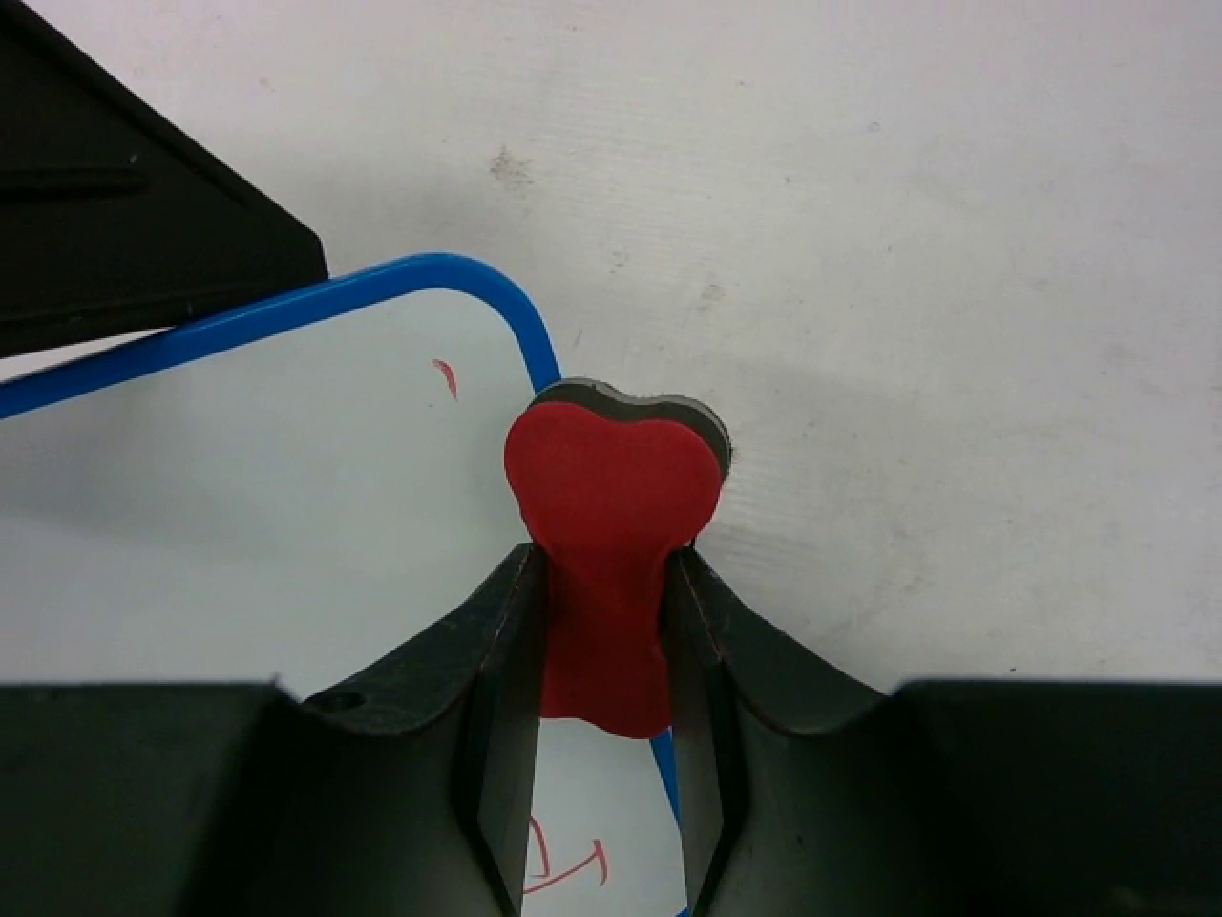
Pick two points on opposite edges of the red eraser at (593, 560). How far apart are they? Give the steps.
Actual size ≈ 6.4 cm
Opposite edges: (558, 717), (630, 397)
Size in pixels = √((630 - 558)² + (717 - 397)²) = 328 px
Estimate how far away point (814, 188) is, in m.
0.282
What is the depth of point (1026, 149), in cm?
27.7
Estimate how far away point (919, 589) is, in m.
0.256
